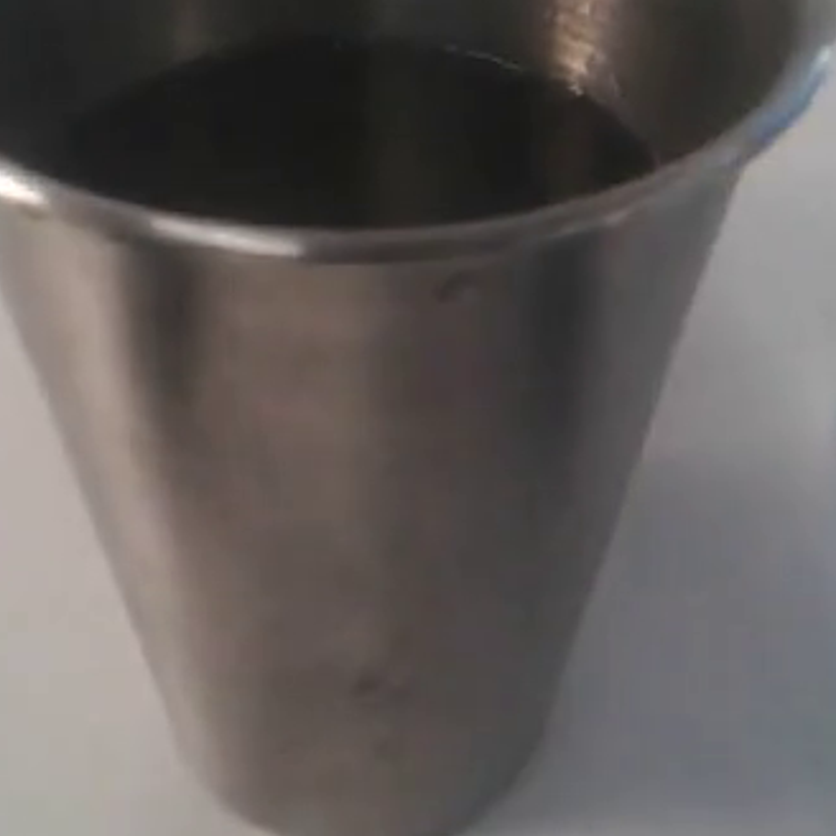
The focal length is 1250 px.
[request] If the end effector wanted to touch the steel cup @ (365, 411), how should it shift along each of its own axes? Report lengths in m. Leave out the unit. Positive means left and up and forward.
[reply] +0.005, +0.031, -0.009
